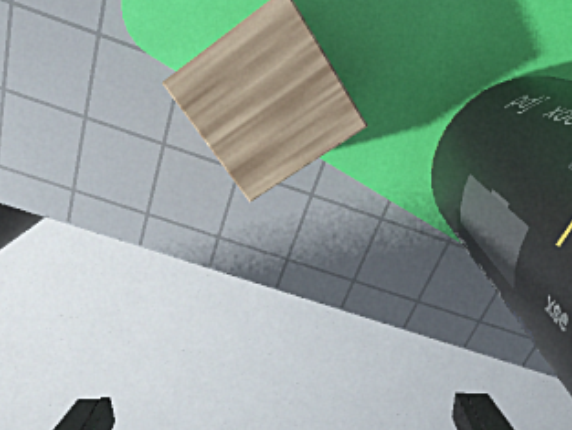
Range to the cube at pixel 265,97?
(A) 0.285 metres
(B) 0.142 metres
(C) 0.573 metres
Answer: B
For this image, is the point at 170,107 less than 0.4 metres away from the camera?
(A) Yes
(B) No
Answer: A
